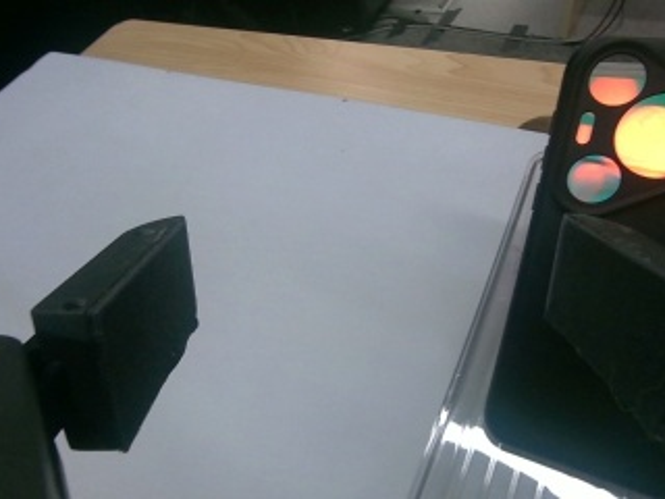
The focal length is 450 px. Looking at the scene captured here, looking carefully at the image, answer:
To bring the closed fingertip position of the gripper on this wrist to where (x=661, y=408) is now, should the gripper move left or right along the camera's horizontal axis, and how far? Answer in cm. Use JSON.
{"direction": "right", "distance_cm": 4.1}

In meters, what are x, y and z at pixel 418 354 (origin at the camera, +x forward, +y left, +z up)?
(0.229, -0.044, -0.053)

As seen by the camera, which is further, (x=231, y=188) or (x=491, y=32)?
(x=491, y=32)

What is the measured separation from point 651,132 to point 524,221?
0.325 ft

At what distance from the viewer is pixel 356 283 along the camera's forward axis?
26.2 centimetres

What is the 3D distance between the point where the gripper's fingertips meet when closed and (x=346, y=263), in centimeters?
16.0

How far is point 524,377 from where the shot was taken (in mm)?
189

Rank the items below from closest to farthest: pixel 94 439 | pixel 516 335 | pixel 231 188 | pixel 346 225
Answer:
pixel 94 439 → pixel 516 335 → pixel 346 225 → pixel 231 188

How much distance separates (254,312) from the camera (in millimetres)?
267

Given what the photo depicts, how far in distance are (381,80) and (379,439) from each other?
30.6 centimetres

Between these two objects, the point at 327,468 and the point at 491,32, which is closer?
the point at 327,468

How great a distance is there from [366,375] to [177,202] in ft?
0.644

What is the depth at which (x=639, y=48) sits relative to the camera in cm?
16.0

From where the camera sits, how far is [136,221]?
0.335 m

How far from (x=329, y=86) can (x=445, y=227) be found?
0.209 m

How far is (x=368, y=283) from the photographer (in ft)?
0.852

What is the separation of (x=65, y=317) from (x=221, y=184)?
0.282 m

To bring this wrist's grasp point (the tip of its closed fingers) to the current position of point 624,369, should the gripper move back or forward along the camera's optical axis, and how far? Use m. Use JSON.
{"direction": "back", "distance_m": 0.034}

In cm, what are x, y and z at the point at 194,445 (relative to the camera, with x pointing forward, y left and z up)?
(23.0, 7.0, -10.0)

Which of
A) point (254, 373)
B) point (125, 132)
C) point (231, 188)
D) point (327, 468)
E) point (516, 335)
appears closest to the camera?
point (516, 335)

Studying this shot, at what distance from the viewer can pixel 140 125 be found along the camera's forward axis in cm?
40.5

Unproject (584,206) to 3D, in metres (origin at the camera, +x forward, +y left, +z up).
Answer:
(0.172, -0.098, 0.016)

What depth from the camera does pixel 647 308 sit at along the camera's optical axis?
2.89 inches

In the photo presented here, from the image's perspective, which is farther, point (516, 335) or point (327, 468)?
point (327, 468)

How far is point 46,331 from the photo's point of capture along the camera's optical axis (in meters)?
0.066

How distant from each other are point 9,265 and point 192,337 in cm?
18.0

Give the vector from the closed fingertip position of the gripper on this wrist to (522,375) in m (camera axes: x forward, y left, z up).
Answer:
(0.077, -0.070, -0.047)
